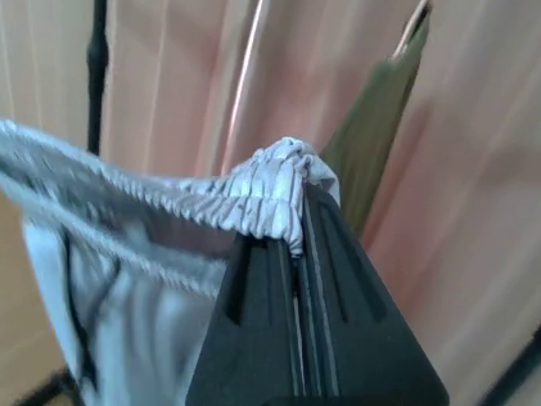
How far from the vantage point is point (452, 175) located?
0.71 m

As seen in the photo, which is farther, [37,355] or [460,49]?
[37,355]

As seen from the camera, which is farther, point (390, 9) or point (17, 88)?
point (17, 88)

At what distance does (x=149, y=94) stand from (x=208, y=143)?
0.17 meters

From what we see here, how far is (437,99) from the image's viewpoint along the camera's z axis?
0.68 meters

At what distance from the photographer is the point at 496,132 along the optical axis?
66.3 centimetres

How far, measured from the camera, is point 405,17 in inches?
25.05

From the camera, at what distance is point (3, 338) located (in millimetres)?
1000

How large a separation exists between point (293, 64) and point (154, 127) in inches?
13.89

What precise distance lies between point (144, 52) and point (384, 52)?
0.49m

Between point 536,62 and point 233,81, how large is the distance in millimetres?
504

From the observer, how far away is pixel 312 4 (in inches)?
27.20

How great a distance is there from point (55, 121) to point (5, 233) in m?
0.46

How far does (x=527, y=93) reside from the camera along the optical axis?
2.055 feet

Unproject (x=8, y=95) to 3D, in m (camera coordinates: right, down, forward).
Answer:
(-0.717, -0.294, 1.107)

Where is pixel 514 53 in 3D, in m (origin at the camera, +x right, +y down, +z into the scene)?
(0.355, -0.218, 0.612)

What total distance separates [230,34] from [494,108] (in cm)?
47.1

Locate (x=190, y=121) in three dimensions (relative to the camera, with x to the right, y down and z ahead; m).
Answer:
(-0.174, -0.178, 0.905)

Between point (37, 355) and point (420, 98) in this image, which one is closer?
point (420, 98)

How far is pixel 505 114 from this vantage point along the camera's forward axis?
64.8cm

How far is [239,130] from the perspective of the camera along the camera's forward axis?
84.7 centimetres
